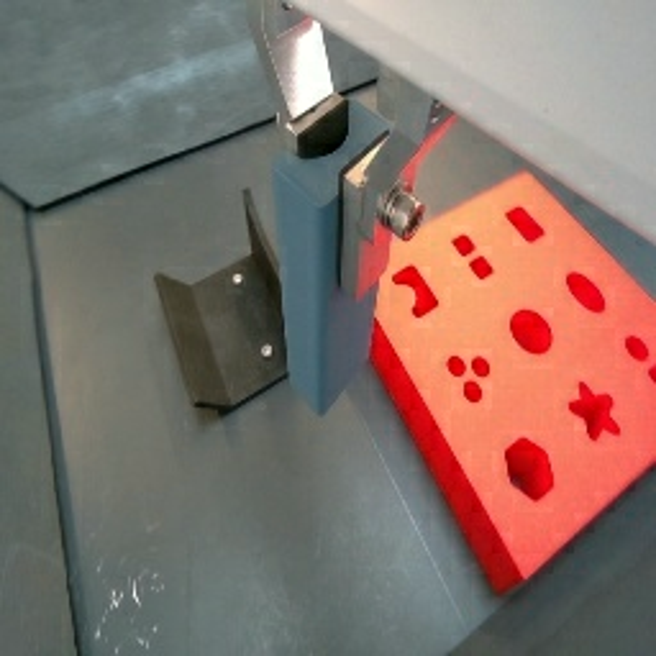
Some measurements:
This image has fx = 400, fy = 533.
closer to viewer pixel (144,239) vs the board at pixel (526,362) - The board at pixel (526,362)
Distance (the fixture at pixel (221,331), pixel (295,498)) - 143 mm
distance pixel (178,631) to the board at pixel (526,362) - 312 mm
